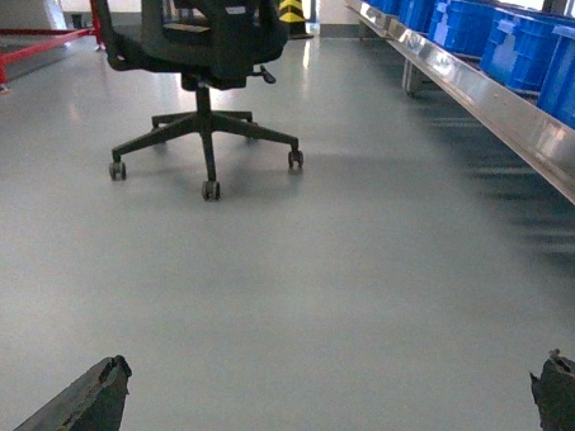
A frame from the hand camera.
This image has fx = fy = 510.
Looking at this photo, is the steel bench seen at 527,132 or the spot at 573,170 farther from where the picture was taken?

The steel bench seen at 527,132.

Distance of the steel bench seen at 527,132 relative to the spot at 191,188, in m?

About 0.98 meters.

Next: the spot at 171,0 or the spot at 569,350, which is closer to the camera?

The spot at 569,350.

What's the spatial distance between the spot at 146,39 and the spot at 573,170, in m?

About 1.12 meters.

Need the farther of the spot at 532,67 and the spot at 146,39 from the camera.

The spot at 146,39.

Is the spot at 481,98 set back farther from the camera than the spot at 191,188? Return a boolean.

False

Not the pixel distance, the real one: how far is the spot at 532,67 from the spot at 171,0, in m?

About 0.95 meters.

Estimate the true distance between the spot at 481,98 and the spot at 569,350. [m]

About 0.67 meters.

